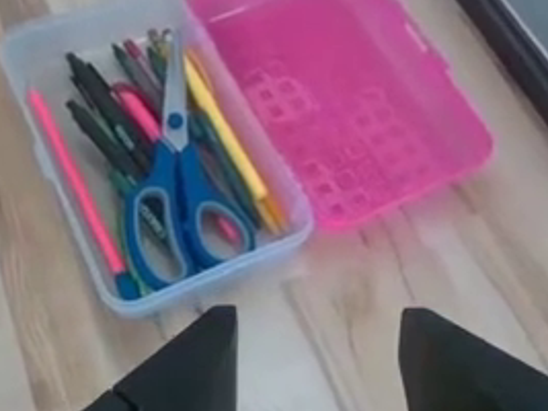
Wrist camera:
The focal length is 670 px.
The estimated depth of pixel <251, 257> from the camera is 38.4 centimeters.
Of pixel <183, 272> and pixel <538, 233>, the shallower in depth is pixel <183, 272>.
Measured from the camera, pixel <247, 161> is 43.3 centimeters away.
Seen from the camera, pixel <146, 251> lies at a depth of 40.2 centimeters.
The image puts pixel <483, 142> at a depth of 44.2 centimeters.
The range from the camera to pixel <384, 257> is 43.1 centimeters.
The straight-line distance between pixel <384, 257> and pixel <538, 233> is 11.4 centimeters.
